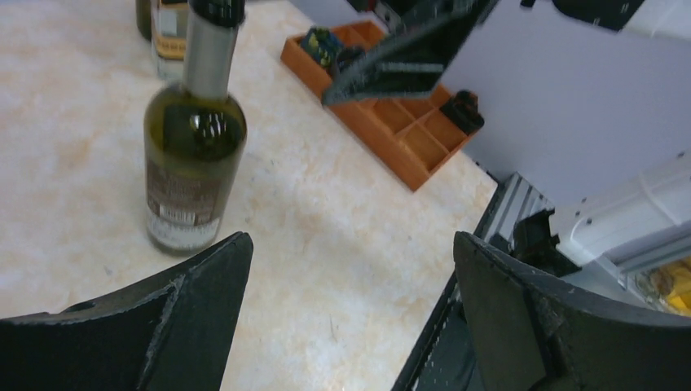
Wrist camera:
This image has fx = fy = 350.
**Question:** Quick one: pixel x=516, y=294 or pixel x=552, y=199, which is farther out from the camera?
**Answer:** Pixel x=552, y=199.

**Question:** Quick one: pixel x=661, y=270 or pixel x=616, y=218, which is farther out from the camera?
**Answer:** Pixel x=661, y=270.

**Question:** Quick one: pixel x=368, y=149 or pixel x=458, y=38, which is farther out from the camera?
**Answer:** Pixel x=368, y=149.

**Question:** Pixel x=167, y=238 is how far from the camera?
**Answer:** Roughly 34.0 centimetres.

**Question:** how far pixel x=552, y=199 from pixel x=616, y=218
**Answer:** Roughly 39.7 centimetres.

